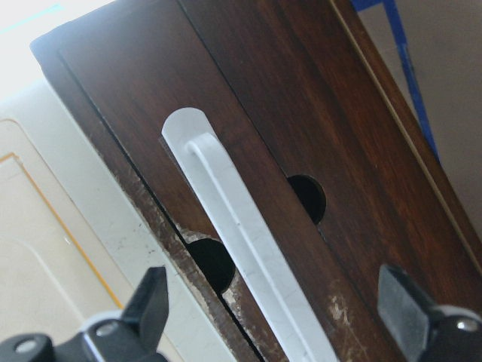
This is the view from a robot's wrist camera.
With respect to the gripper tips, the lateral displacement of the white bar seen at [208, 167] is 3 cm left.
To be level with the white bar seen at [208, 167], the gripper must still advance 4 cm.
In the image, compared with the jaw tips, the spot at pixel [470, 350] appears lower.
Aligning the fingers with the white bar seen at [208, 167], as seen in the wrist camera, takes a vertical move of 4 cm up.
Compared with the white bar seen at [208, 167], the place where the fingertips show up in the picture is lower.
